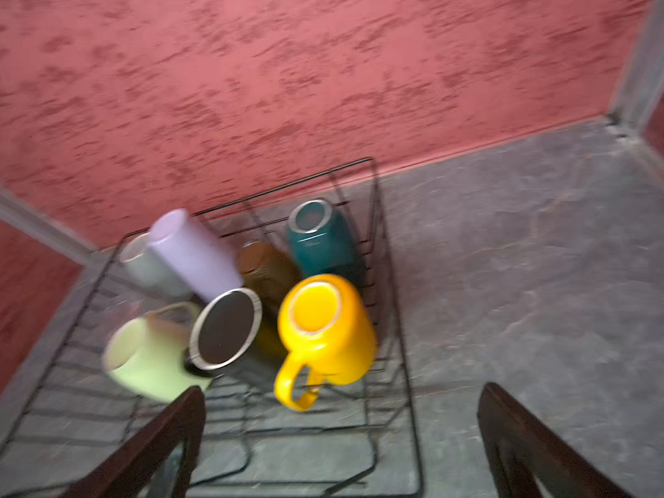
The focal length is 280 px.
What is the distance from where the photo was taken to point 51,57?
407 millimetres

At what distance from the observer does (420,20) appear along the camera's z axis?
352 mm

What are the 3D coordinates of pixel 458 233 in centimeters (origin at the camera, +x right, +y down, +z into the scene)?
(17.9, -2.1, 39.0)

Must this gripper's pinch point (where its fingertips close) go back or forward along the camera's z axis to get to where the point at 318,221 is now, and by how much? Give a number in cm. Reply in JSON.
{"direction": "forward", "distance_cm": 20.5}

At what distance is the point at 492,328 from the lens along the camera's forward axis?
312 millimetres

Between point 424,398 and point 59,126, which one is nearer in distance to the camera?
point 424,398

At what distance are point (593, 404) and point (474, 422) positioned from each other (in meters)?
0.103

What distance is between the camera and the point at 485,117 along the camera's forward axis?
0.447 m

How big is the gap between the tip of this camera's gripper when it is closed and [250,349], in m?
0.193

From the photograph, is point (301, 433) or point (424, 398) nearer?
point (424, 398)

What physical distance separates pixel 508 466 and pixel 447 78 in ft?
1.494

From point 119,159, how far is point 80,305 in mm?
330

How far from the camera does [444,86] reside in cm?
41.3

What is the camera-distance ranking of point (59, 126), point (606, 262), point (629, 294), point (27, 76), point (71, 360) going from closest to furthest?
1. point (629, 294)
2. point (606, 262)
3. point (27, 76)
4. point (59, 126)
5. point (71, 360)

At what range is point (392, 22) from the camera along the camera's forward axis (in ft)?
1.162

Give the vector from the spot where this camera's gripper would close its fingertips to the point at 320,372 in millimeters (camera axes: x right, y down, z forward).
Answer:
(-12, 60, 172)

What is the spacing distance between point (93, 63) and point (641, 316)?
0.740 meters

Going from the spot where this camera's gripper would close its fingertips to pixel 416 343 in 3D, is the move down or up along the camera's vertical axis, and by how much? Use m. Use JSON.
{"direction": "down", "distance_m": 0.057}

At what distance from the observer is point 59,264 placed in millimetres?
739

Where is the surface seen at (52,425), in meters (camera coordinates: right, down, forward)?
(-0.456, 0.270, 0.472)

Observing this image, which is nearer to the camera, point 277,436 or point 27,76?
point 277,436

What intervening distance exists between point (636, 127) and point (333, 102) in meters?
0.465

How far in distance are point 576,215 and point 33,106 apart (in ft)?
2.738

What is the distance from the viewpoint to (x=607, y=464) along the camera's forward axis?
228mm

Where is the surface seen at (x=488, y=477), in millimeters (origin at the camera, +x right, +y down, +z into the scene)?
(139, 190, 250)

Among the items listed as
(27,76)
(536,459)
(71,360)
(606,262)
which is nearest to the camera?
(536,459)

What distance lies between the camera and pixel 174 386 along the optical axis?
1.110 ft
